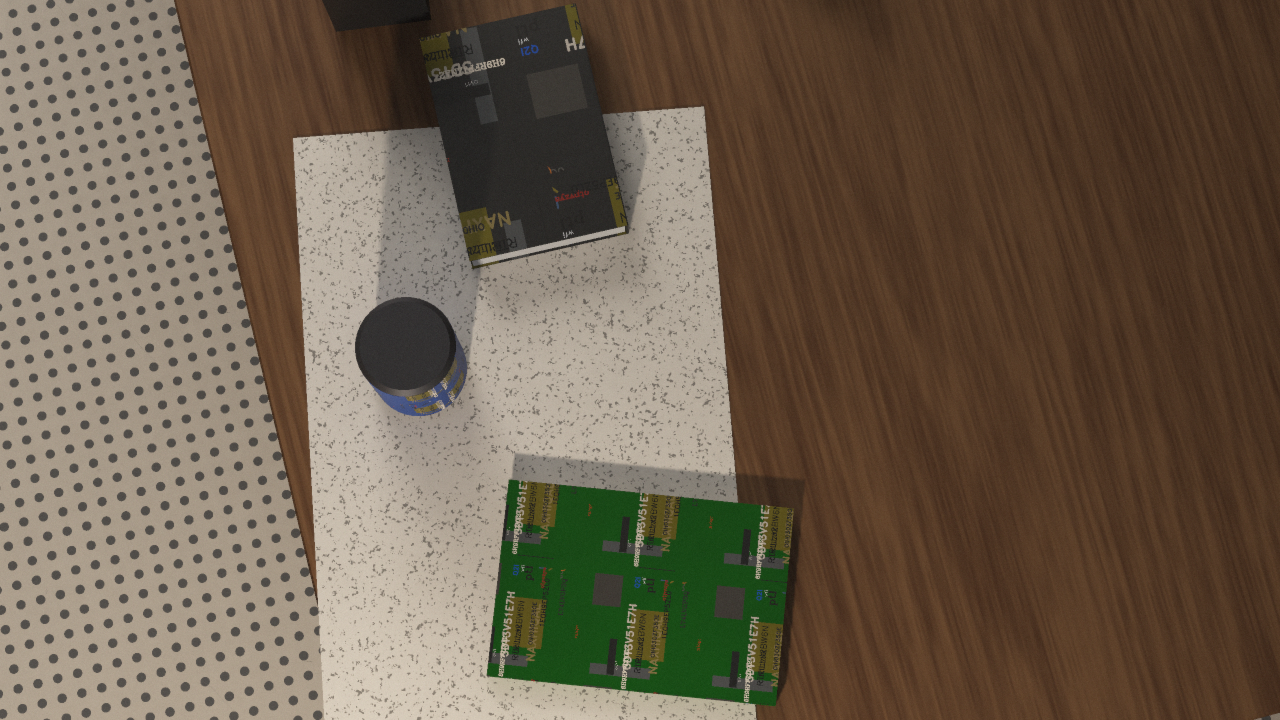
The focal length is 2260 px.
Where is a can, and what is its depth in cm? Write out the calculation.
Pixel: (411, 356)
Endpoints: (367, 379), (455, 335)
Apparent size = √((455 - 367)² + (379 - 335)²) = 98 px
Physical size ≈ 7.1 cm
Distance from the camera = focal length × physical size / apparent size = 2260 × 7.1 / 98 = 163.7 cm
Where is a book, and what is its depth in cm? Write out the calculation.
Pixel: (524, 136)
Endpoints: (498, 20), (550, 250)
Apparent size = √((550 - 498)² + (250 - 20)²) = 236 px
Physical size ≈ 18.9 cm
Distance from the camera = focal length × physical size / apparent size = 2260 × 18.9 / 236 = 181.0 cm
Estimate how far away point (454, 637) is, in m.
1.726
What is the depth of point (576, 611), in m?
1.718
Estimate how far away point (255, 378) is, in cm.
241.1
